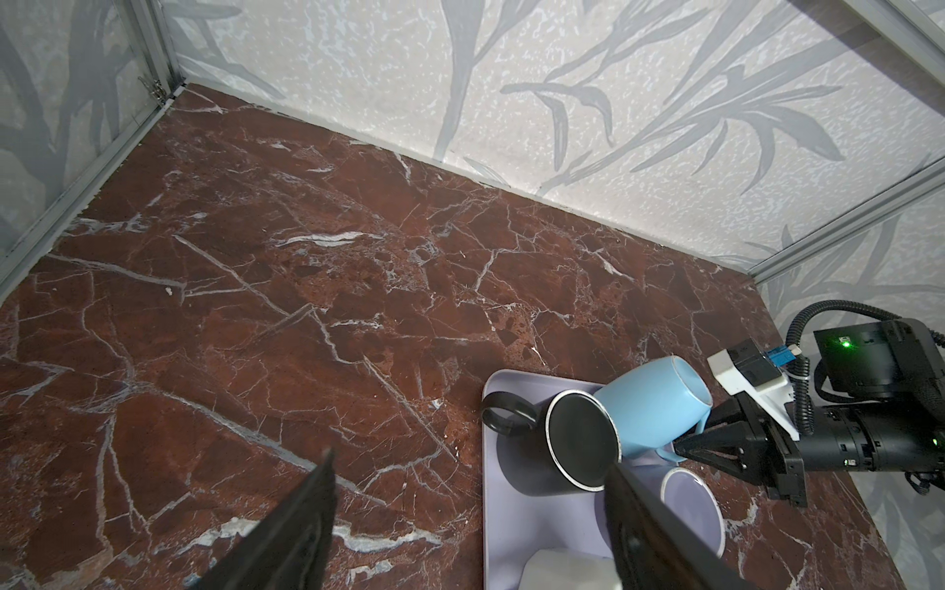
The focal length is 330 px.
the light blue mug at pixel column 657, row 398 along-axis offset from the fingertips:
21.0 cm
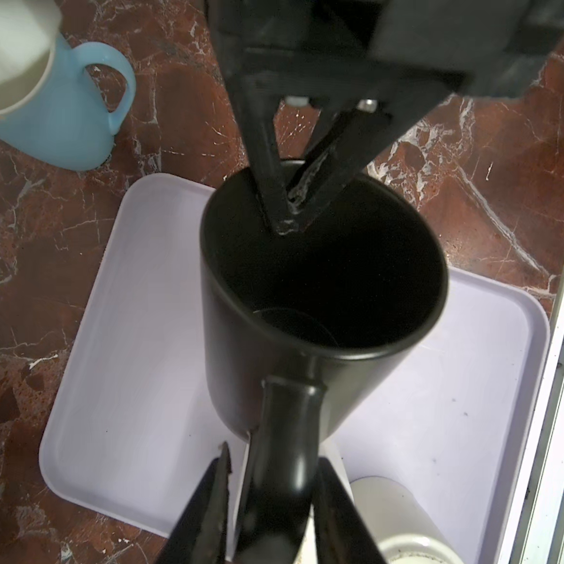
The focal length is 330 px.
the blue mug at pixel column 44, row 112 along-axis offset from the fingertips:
17.8 cm
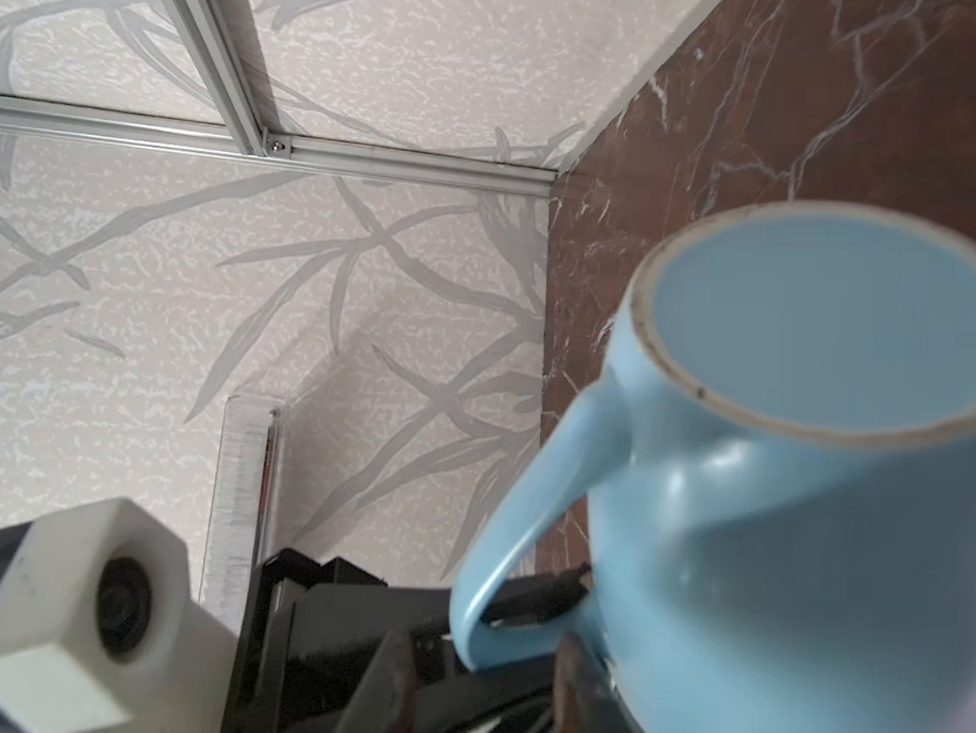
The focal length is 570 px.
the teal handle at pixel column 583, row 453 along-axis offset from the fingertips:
1.8 cm
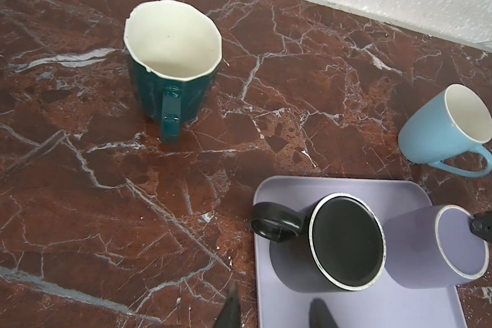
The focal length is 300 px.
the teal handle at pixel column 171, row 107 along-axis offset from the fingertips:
18.2 cm
